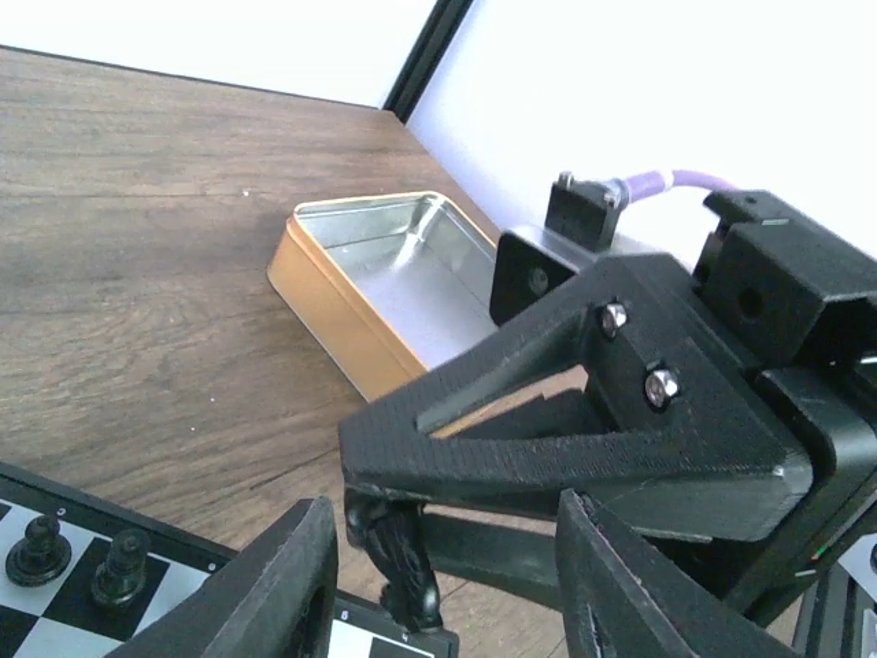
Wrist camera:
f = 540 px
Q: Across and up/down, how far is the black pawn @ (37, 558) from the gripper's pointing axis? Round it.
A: Left 15 cm, down 8 cm.
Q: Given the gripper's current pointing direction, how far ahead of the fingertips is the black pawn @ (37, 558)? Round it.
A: About 7 cm.
